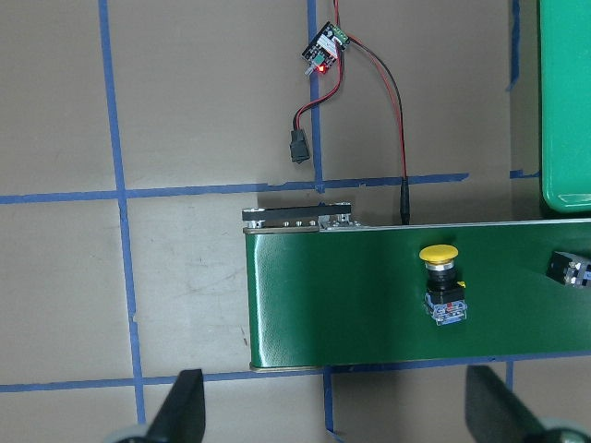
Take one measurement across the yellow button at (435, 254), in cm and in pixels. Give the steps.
Real size ~ 3.8 cm
Opposite edges: (419, 254), (457, 254)
Size in the image = 457 - 419 = 38 px
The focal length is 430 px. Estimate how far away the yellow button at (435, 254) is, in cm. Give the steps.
Depth = focal length * real size / size in the image = 430 * 3.8 / 38 = 43.0 cm
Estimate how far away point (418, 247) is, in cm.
46.3
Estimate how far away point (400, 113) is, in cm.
51.7
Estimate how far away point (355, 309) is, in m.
0.468
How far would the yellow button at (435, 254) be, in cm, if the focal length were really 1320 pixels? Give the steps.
Depth = focal length * real size / size in the image = 1320 * 3.8 / 38 = 132.0 cm
